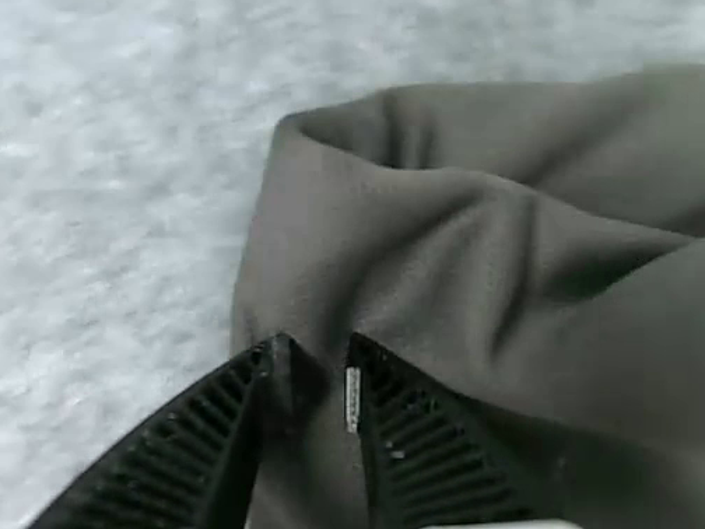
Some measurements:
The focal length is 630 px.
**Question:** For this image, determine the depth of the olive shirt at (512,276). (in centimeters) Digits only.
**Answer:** 13.4

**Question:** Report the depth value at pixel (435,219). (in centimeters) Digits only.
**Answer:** 13.2

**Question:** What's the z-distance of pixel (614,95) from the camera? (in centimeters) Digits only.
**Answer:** 13.2

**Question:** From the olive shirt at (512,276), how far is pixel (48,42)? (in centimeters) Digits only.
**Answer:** 10.5

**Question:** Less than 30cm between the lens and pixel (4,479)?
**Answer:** yes

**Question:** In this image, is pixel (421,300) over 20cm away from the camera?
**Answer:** no

